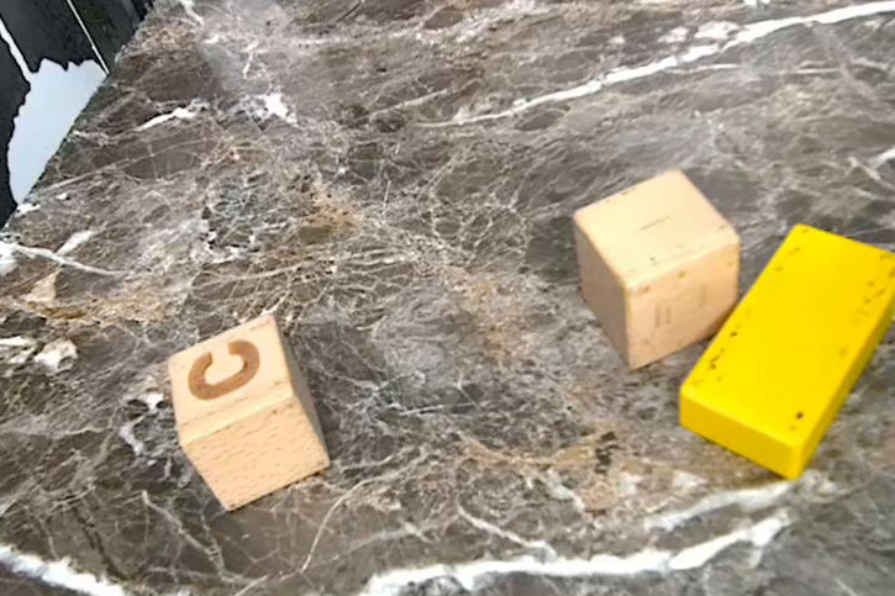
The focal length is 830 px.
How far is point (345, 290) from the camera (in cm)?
25.9
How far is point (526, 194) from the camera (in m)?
0.266
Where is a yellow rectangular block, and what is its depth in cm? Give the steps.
Location: (789, 354)
Opposite edges: (730, 448), (854, 242)
Span in the image = √((854 − 730)² + (448 − 242)²) = 240 px
True span ≈ 5.8 cm
Distance = focal length × true span ÷ span in the image = 830 × 5.8 ÷ 240 = 20.1 cm
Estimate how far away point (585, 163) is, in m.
0.268
